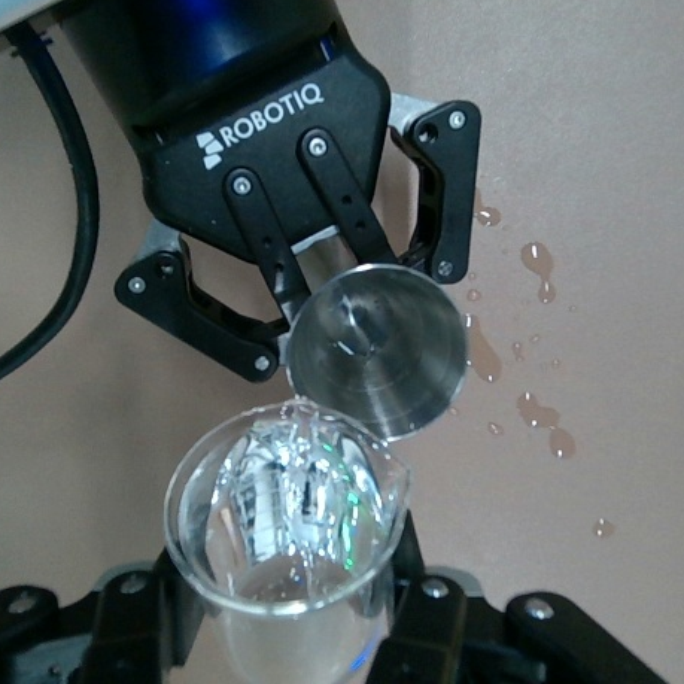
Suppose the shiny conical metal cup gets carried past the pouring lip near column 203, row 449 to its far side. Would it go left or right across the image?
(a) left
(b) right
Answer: (a) left
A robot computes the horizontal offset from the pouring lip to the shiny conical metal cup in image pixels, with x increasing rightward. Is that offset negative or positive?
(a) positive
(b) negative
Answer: (a) positive
